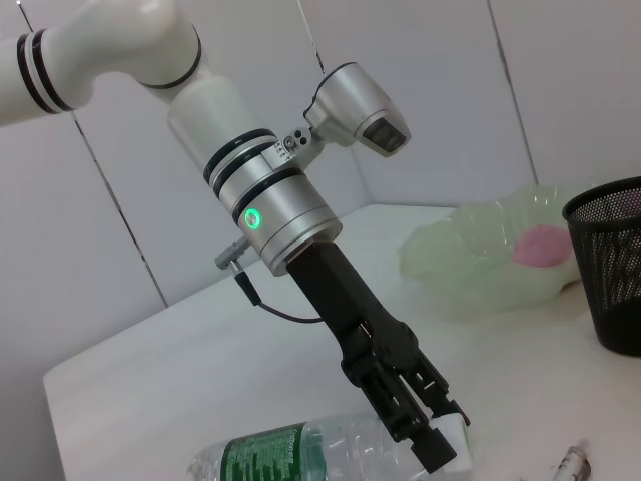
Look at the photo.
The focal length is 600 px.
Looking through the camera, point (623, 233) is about 38.9 cm away.
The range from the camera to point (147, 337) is 84.7 cm.
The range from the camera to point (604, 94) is 61.0 cm.
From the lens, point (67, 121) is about 87.7 cm away.
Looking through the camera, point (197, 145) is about 38.6 cm away.
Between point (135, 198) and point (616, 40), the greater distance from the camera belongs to point (135, 198).
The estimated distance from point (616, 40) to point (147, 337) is 67.0 cm.
